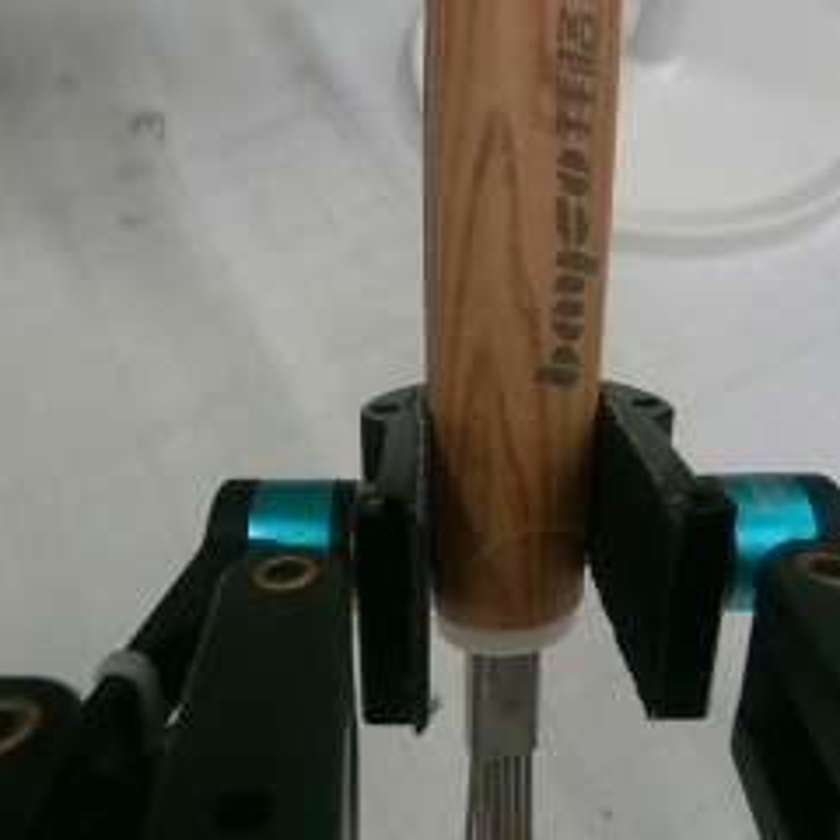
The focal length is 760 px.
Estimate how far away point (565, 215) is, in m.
0.085
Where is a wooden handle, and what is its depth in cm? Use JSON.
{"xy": [519, 54], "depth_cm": 8.0}
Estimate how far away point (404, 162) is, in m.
0.314
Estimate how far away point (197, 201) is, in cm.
30.6
